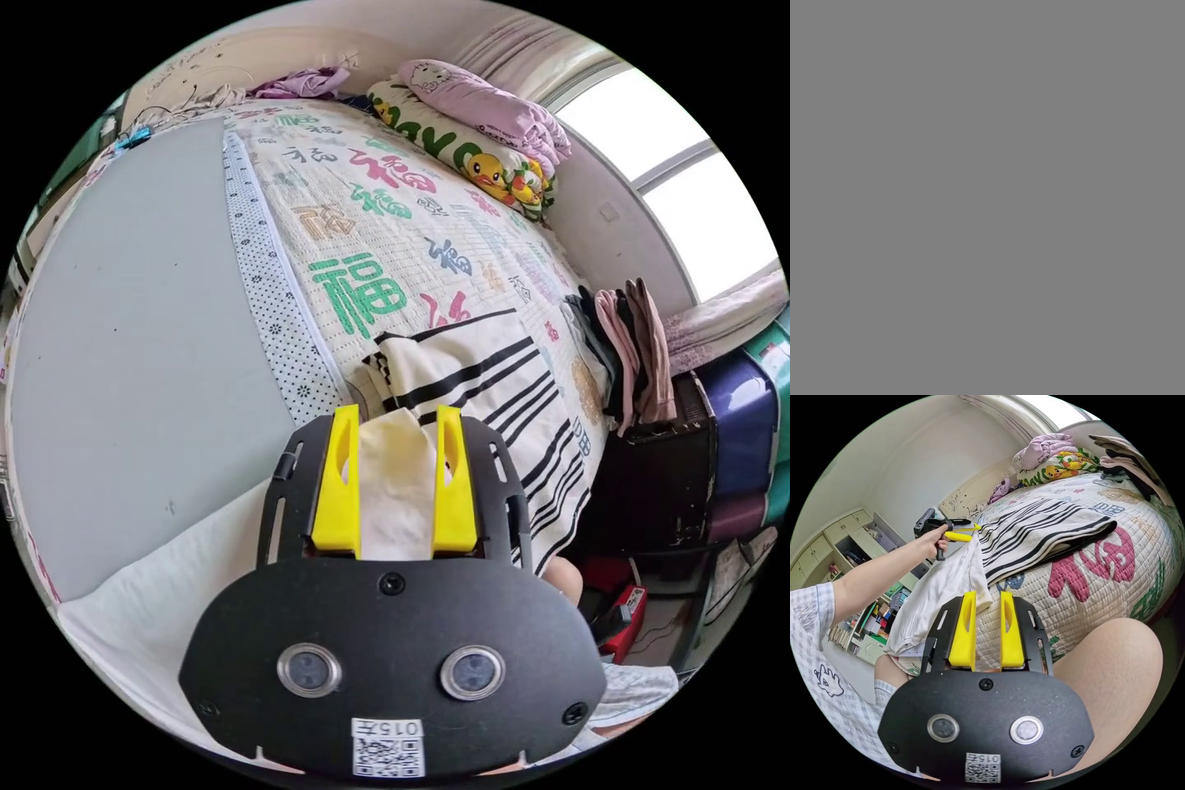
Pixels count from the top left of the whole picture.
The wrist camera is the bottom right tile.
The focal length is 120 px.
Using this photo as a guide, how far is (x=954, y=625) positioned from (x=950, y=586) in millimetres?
186

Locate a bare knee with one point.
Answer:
[1115, 674]

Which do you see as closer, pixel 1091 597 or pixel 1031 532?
pixel 1091 597

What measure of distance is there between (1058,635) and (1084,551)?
5.48 inches

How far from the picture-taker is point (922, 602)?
342 mm

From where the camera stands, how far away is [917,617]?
0.302 metres

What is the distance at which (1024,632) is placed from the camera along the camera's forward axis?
75 mm

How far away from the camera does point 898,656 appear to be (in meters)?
0.360

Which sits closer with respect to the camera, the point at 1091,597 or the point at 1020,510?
the point at 1091,597

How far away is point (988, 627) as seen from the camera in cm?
19.4

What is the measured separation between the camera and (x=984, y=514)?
1154 millimetres

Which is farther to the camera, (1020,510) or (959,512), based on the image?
(959,512)

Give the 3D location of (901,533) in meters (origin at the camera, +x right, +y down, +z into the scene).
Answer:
(-2.113, -1.516, 2.141)

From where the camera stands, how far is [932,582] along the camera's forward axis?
36.3 cm

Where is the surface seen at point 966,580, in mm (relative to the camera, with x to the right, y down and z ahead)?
(-48, -32, 253)

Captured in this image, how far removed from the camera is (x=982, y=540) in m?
0.389

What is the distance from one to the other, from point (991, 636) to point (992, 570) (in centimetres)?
12.0

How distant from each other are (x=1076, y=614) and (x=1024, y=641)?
125 millimetres
